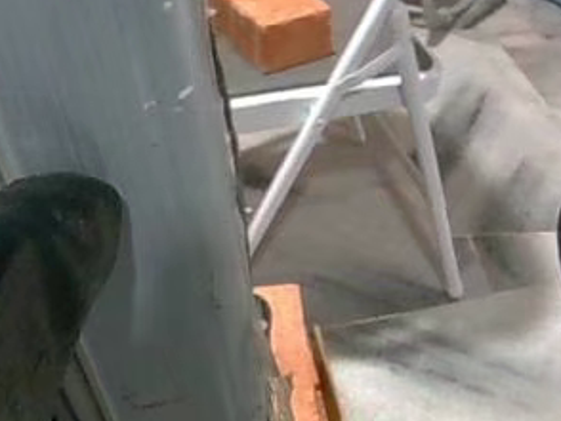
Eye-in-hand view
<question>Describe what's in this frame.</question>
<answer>A large grey panel fills the left side behind a dark rounded part, with a white-framed folding chair carrying an orange block, more orange material low in the centre, and a grey tiled floor.</answer>
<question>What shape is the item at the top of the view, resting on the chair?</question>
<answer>It's a rectangular block, like a brick.</answer>
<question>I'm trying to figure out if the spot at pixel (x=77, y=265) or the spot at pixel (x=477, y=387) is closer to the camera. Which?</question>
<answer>the spot at pixel (x=77, y=265)</answer>
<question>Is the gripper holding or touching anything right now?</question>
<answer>I can't see anything held, but the dark rounded part on the left overlaps the grey panel, so contact with it isn't clear.</answer>
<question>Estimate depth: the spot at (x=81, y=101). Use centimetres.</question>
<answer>10.0 centimetres</answer>
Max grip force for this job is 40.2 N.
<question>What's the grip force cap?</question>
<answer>40.2 N</answer>
